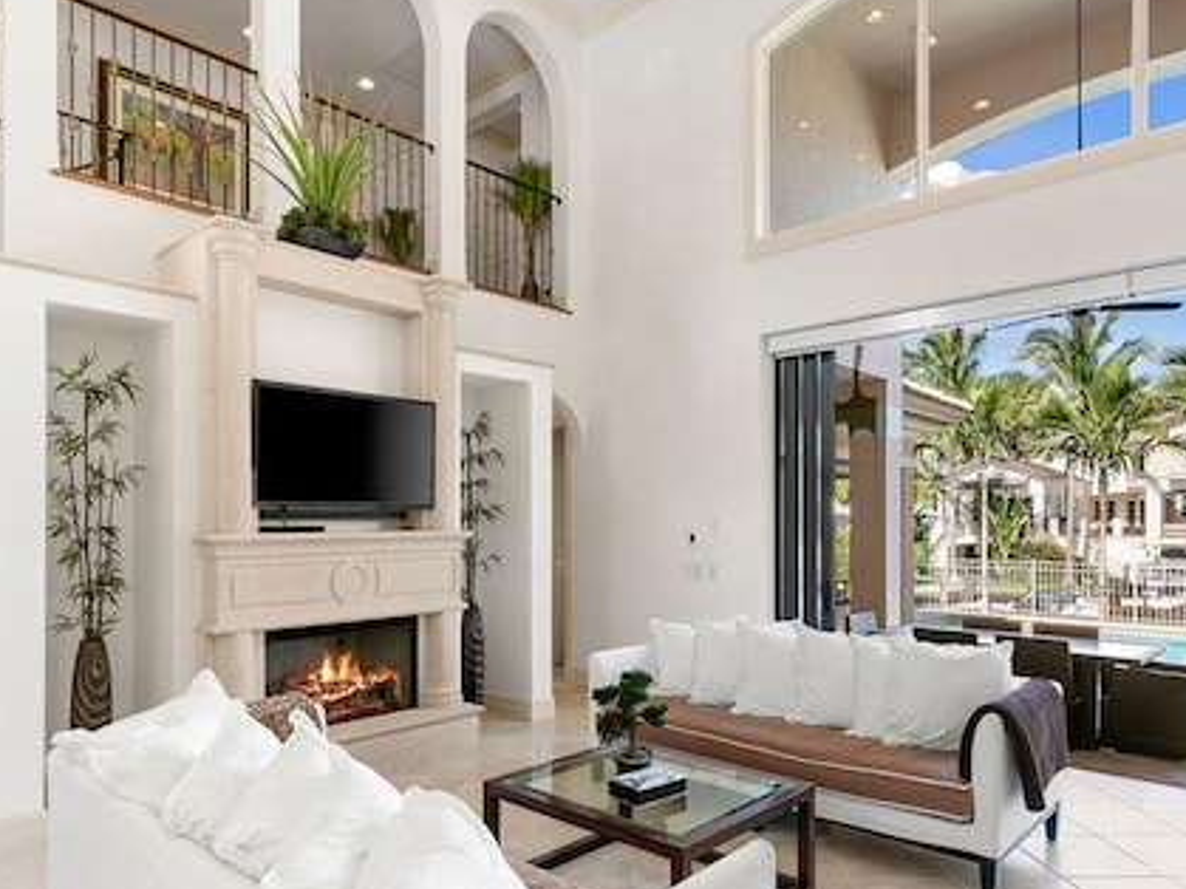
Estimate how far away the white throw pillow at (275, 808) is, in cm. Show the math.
Endpoints: (326, 735), (237, 870)
Actual span ≈ 34.7 cm
Span in the image = √((326 - 237)² + (870 - 735)²) = 162 px
Focal length ≈ 830 px
Distance from the camera = focal length × actual span / span in the image = 830 × 34.7 / 162 = 177.8 cm
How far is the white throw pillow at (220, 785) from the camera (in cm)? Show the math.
Endpoints: (260, 722), (175, 835)
Actual span ≈ 33.2 cm
Span in the image = √((260 - 175)² + (835 - 722)²) = 141 px
Distance from the camera = focal length × actual span / span in the image = 830 × 33.2 / 141 = 195.4 cm
